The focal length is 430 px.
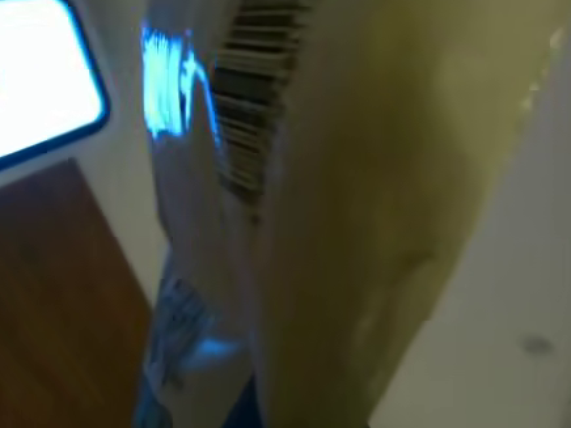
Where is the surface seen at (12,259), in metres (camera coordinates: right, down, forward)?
(-0.183, 0.031, 0.287)

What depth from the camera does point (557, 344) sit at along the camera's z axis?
11.81 inches

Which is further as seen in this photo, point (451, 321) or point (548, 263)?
point (451, 321)

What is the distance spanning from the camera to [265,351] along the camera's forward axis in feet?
0.23

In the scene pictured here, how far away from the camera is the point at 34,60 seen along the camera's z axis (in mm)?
212

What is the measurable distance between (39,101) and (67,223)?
0.14m

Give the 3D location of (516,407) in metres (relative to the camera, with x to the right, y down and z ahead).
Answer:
(0.195, 0.164, 0.350)

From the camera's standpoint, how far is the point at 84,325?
13.51 inches

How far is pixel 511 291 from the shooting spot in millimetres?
286

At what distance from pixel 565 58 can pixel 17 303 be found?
359 mm

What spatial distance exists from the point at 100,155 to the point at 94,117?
3.96 inches

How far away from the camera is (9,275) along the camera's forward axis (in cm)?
28.4

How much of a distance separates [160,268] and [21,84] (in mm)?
214

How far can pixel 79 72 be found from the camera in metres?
0.23

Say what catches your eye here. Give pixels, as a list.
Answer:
- held packet [404, 182]

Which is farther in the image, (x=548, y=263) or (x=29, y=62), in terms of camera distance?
(x=548, y=263)

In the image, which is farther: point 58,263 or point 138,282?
point 138,282

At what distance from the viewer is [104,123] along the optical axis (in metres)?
0.24
